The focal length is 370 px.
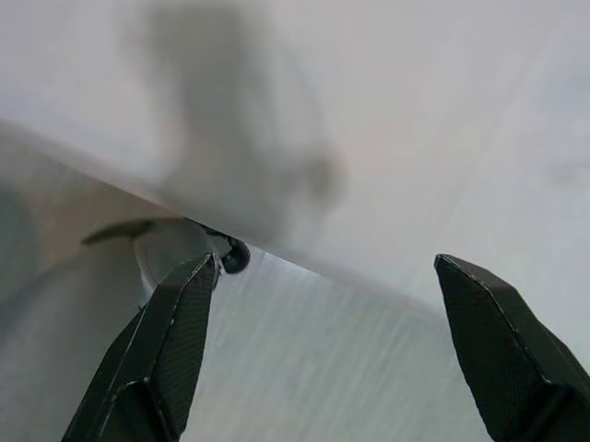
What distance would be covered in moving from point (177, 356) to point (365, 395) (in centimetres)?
65.1

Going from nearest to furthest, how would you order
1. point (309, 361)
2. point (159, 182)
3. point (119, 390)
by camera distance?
point (119, 390), point (159, 182), point (309, 361)

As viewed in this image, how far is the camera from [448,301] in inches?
4.04

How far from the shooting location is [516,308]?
0.258 ft

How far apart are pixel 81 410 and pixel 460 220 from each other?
0.213m

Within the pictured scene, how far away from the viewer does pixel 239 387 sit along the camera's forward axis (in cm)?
65.2

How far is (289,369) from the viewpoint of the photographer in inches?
25.05

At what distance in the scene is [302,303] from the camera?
0.626 metres

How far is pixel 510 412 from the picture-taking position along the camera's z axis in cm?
7.4

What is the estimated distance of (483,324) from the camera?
0.273 ft

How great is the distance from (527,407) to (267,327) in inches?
23.26

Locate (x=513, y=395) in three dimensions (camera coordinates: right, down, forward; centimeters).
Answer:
(4.3, 3.5, 7.3)

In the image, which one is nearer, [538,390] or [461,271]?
[538,390]

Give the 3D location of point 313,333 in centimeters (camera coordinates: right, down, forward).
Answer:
(3.4, 19.8, 63.2)

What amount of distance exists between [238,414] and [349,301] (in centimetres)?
28.5

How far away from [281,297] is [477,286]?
0.558 meters

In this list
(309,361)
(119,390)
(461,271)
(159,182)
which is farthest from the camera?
(309,361)

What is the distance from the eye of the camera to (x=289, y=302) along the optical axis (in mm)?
627

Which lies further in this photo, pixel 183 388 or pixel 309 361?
pixel 309 361

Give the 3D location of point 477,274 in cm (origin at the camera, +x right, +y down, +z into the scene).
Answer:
(4.5, 1.4, 9.1)

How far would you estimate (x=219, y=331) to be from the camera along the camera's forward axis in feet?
2.120

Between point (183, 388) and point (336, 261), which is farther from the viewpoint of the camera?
point (336, 261)
